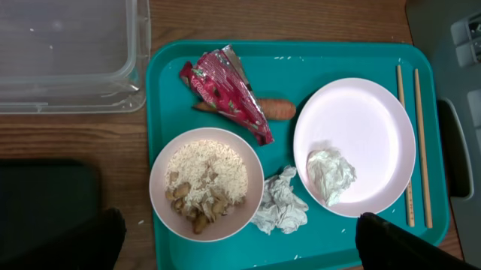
> If the robot picked up the teal tray seen at (316, 63), which way would it have to carry it in the image to reach the bowl seen at (229, 224), down or up?
Down.
> Would you say the gripper sits to the left of the bowl seen at (229, 224)? Yes or no?
No.
> With the teal tray seen at (316, 63) as the goal, is the required motion of the bowl seen at (229, 224) to the left or to the right in the image?
Right.
> Toward the teal tray seen at (316, 63): must the wrapper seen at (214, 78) shift left or right in the frame?
Right.
> To put the bowl seen at (229, 224) at the wrapper, which way in the frame must it move? Answer with up or down.
Up.
